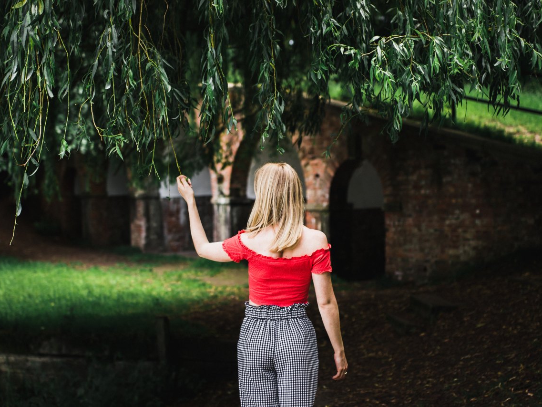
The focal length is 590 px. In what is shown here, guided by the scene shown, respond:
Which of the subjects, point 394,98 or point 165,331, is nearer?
point 394,98

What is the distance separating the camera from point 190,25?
7088mm

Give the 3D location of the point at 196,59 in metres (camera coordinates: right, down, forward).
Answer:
(-1.18, -2.28, 9.40)

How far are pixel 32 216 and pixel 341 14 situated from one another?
20900 mm

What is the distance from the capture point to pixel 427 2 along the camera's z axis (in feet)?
12.0

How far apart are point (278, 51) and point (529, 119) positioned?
28.8 ft

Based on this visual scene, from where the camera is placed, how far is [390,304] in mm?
8959

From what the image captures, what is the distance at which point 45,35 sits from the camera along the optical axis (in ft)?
10.8

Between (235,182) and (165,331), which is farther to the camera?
(235,182)

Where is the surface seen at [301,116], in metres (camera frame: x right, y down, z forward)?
(0.35, -0.97, 6.59)

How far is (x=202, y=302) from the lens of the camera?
33.3 ft

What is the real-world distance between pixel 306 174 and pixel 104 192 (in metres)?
9.28

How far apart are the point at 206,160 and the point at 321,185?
4556mm

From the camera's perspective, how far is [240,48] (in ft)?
22.3

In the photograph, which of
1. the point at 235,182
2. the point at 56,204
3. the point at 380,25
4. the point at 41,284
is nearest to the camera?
the point at 380,25

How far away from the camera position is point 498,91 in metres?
3.98

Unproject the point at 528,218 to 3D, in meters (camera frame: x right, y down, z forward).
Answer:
(4.12, 0.24, 9.44)

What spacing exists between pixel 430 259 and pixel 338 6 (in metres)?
7.48

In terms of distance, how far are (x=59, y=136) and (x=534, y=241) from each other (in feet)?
24.7

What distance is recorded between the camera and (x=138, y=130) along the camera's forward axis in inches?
140

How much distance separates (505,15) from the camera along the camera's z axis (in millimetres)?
3665

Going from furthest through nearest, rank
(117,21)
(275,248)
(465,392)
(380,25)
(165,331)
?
(380,25) > (165,331) > (465,392) > (117,21) > (275,248)
